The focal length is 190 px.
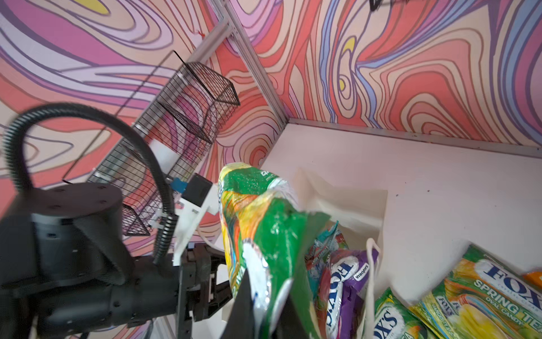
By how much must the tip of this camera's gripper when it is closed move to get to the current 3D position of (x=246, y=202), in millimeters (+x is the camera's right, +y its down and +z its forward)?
(-7, -32, 15)

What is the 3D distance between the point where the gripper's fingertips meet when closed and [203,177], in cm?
15.4

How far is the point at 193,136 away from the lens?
1.852 feet

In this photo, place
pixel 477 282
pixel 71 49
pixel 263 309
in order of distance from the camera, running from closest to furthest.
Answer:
pixel 263 309
pixel 477 282
pixel 71 49

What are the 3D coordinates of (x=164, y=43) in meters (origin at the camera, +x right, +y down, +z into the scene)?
(-0.234, -0.291, 0.468)

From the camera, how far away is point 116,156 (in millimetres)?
431

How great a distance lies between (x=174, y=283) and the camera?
0.195 meters

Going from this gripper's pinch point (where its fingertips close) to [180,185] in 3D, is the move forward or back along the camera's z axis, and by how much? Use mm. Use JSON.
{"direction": "forward", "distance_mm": 125}

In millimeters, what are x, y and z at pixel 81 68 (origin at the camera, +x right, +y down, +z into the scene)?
(-358, -190, 381)

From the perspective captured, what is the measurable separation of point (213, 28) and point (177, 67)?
151 millimetres

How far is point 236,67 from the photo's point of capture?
2.025 ft

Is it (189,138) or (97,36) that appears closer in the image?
(97,36)

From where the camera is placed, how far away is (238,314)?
65 millimetres

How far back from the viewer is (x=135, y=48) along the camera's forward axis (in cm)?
43.2

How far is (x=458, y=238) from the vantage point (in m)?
0.351

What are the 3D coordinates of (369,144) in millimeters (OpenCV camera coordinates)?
(310, -64, 536)

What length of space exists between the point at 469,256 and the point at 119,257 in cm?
50.3

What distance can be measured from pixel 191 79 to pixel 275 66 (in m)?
0.274

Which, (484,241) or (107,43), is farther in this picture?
(107,43)

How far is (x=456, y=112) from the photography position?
412 mm

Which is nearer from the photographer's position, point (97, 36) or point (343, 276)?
point (343, 276)

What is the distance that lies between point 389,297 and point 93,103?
0.686m

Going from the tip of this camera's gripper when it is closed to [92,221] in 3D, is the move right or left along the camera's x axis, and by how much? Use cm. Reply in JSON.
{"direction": "left", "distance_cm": 12.2}

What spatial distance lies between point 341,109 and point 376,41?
21.2 cm

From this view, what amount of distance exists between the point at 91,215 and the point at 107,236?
2.4 centimetres

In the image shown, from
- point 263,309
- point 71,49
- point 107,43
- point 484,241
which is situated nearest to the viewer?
point 263,309

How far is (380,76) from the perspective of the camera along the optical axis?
0.452 meters
